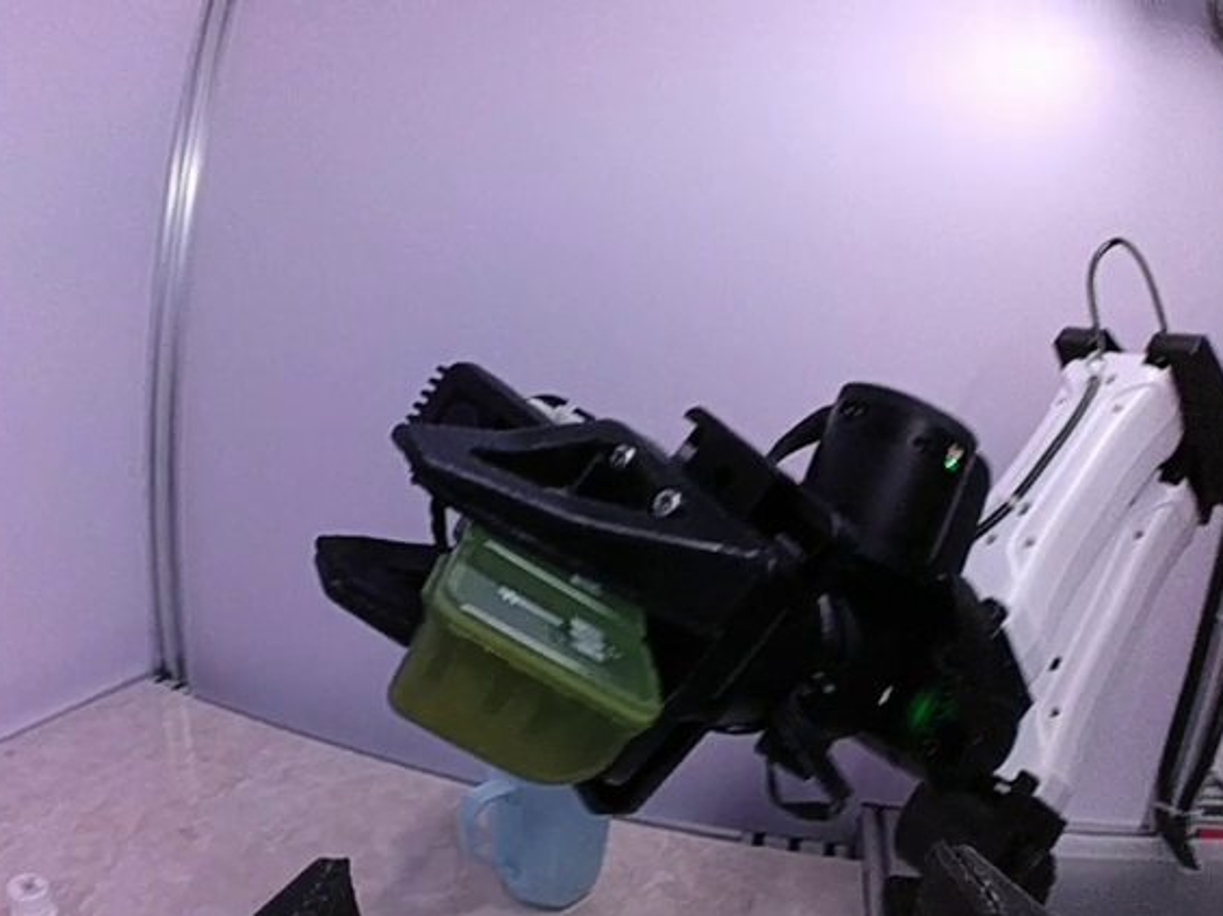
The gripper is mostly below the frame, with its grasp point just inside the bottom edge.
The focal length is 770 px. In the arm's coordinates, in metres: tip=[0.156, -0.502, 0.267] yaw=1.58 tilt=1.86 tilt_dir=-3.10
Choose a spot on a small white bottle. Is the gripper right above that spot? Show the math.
Small white bottle: pixel (31, 897)
Going straight down, the gripper lands: below the picture
Gap right in the picture ≈ -0.309 m
Gap up in the picture ≈ 0.168 m
Picture right, in the arm's axes = (cos(yaw), sin(yaw)) = (cos(1.58), sin(1.58)) = (-0.009, 1.000)
Picture up, in the arm's axes = (-sin(yaw), cos(yaw)) = (-1.000, -0.009)
Move = gap right * picture right + gap up * picture up = -0.309 * (-0.009, 1.000) + 0.168 * (-1.000, -0.009) = (-0.165, -0.311) m
Target = tip + move = (0.156, -0.502) + (-0.165, -0.311) = (-0.009, -0.813) m
Distance to move = sqrt((-0.165)^2 + (-0.311)^2) = 0.352 m
Lined up (within 0.02 m)? 0.352 >= 0.02, so no
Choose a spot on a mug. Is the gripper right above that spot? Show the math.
Mug: pixel (546, 845)
Going straight down, the gripper lands: below the picture
Gap right in the picture ≈ -0.035 m
Gap up in the picture ≈ 0.305 m
Picture right, in the arm's axes = (cos(yaw), sin(yaw)) = (cos(1.58), sin(1.58)) = (-0.009, 1.000)
Picture up, in the arm's axes = (-sin(yaw), cos(yaw)) = (-1.000, -0.009)
Move = gap right * picture right + gap up * picture up = -0.035 * (-0.009, 1.000) + 0.305 * (-1.000, -0.009) = (-0.305, -0.038) m
Target = tip + move = (0.156, -0.502) + (-0.305, -0.038) = (-0.149, -0.540) m
Distance to move = sqrt((-0.305)^2 + (-0.038)^2) = 0.307 m
Lined up (within 0.02 m)? 0.307 >= 0.02, so no
